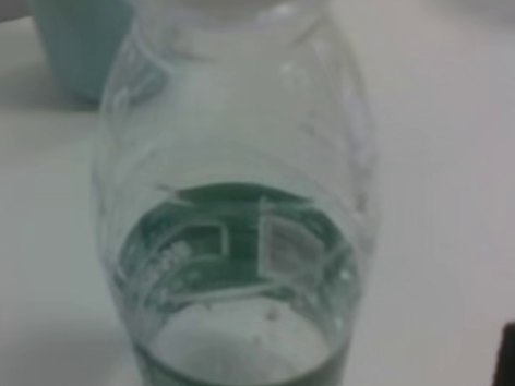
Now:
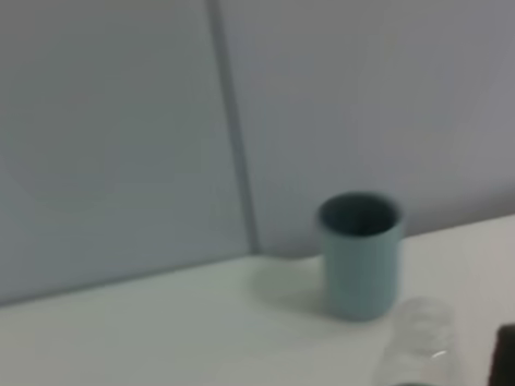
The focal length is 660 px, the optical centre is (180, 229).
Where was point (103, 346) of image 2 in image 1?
out of view
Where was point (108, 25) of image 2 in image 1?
out of view
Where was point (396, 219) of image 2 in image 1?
out of view
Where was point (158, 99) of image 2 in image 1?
out of view
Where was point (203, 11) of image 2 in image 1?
out of view
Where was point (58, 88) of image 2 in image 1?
out of view
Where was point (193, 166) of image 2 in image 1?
out of view
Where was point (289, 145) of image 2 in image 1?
out of view
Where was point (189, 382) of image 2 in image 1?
out of view
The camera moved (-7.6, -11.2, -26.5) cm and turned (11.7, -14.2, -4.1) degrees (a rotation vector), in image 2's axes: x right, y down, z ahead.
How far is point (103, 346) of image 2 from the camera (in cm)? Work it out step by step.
In image 1: out of view, so can't triangulate
Depth ~ 63.1 cm
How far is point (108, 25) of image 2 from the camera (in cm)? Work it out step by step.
In image 1: out of view, so can't triangulate
Depth ~ 56.3 cm
